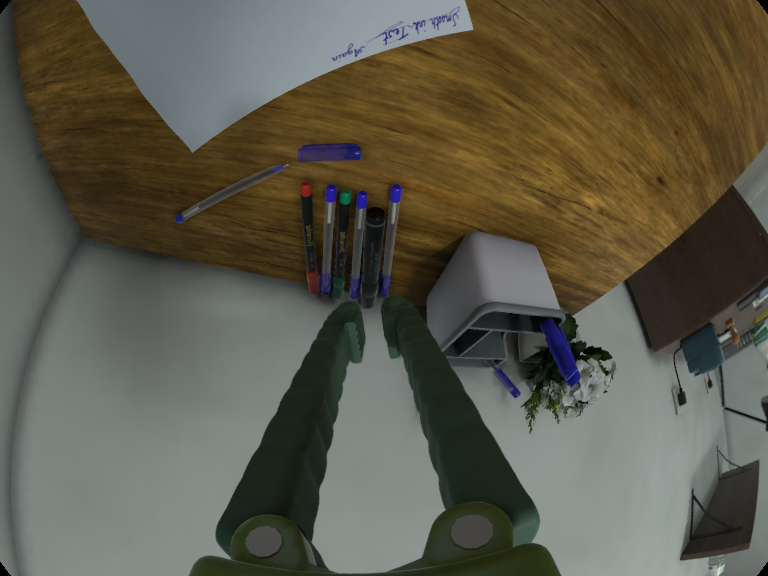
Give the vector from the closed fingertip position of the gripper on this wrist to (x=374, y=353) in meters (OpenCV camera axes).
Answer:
(-0.001, 0.039, 0.063)

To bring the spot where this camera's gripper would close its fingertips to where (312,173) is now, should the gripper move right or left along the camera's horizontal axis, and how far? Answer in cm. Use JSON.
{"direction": "left", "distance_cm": 4.2}

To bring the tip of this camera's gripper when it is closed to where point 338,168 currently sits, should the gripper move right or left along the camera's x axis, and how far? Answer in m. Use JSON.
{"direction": "left", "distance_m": 0.023}

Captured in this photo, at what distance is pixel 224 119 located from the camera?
0.143 metres

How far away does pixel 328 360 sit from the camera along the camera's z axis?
0.145 meters

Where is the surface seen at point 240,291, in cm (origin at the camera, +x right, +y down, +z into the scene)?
(-15.4, 0.4, 27.9)

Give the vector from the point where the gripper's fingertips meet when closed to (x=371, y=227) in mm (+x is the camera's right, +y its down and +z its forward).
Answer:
(-1, -76, -20)

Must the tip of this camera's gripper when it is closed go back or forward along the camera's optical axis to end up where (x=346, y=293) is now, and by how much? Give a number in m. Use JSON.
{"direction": "forward", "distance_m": 0.091}

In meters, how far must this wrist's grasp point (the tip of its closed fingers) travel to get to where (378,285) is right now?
0.082

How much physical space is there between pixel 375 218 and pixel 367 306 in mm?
127

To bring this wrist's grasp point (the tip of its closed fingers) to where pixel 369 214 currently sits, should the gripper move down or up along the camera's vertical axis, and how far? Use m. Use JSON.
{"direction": "up", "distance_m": 0.086}

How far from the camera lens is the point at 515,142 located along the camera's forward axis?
0.158 m

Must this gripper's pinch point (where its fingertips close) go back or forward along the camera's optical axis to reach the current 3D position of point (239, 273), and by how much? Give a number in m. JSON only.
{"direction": "forward", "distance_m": 0.058}

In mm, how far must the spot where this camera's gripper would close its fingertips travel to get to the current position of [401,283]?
83

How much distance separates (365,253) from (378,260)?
0.047 feet

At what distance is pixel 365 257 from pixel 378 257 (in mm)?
11

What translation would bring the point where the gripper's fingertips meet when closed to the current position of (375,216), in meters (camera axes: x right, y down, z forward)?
(0.003, -0.084, -0.023)

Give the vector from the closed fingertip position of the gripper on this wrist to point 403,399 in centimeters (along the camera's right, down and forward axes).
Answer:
(2.9, 8.5, 4.6)

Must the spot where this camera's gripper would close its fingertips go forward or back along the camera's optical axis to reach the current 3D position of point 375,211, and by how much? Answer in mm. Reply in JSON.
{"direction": "back", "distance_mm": 19}

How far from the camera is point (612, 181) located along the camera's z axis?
16.9cm
